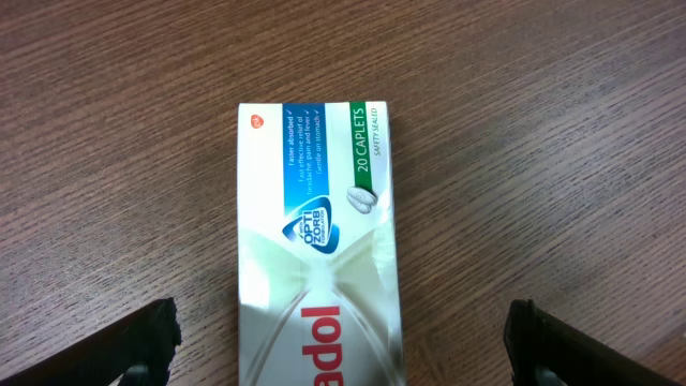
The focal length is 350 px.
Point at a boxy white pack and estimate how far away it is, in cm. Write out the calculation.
Pixel: (317, 266)
Edges: (240, 245), (395, 243)
Size in pixels = √((395 - 240)² + (245 - 243)²) = 155 px
Actual size ≈ 4.9 cm
Distance from the camera = focal length × actual size / size in pixels = 350 × 4.9 / 155 = 11.1 cm
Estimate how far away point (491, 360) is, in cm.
13.2
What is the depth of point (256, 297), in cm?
10.4
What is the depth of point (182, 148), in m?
0.13
